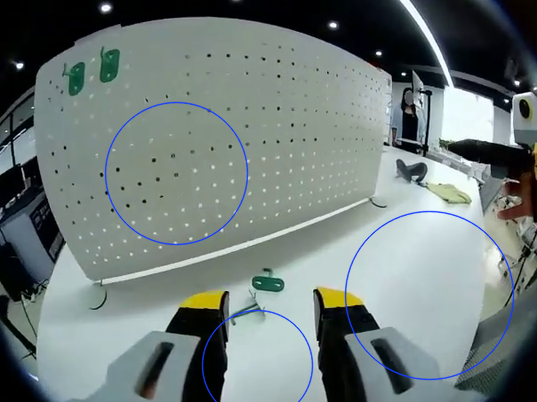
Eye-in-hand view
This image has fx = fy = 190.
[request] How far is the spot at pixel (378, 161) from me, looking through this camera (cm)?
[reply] 45.2 centimetres
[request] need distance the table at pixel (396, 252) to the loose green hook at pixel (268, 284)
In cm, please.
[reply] 25.7 centimetres
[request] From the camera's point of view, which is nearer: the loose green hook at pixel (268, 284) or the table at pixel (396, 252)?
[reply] the loose green hook
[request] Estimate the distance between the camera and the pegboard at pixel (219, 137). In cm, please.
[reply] 23.1 centimetres
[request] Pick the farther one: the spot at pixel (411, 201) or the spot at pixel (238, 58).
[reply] the spot at pixel (411, 201)
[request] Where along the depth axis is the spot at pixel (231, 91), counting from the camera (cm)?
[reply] 21.1 centimetres
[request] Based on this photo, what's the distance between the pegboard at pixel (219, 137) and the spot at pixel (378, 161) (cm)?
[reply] 43.5 centimetres
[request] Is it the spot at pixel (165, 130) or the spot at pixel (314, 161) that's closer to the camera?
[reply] the spot at pixel (165, 130)
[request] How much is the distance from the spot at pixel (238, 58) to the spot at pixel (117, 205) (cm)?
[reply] 25.4 centimetres
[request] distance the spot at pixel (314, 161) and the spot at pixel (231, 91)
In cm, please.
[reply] 19.0 centimetres
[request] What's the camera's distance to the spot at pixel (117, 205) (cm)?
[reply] 19.1 centimetres
